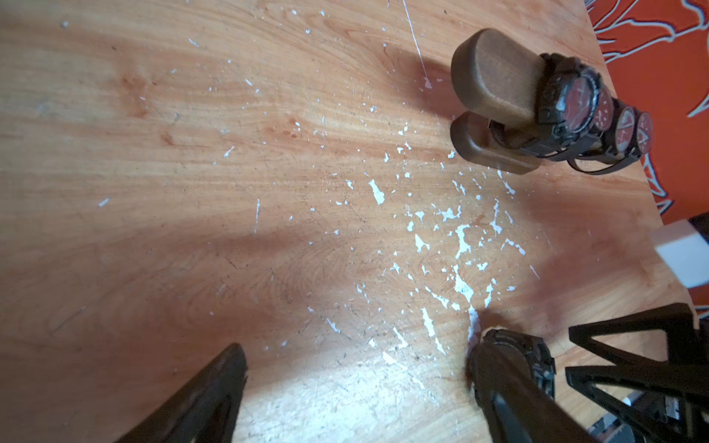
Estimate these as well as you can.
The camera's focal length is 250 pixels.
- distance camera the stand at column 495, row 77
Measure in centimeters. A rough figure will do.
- 17cm or so.
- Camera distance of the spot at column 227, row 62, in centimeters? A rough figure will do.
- 17cm from the camera.
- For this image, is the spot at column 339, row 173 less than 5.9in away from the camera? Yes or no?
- No.
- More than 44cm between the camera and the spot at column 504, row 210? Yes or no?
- No.
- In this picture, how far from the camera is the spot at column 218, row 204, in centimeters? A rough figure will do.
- About 15cm from the camera.
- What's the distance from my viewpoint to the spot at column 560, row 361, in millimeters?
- Somewhere near 251mm.
